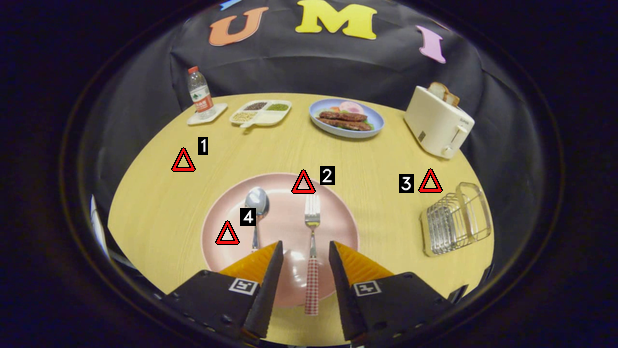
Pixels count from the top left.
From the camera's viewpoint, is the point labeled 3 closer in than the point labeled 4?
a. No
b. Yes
a
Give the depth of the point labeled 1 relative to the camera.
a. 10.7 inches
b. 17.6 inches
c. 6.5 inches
a
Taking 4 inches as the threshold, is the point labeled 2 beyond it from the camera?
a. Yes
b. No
a
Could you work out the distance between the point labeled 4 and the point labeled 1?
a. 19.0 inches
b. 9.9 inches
b
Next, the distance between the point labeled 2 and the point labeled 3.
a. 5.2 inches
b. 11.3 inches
b
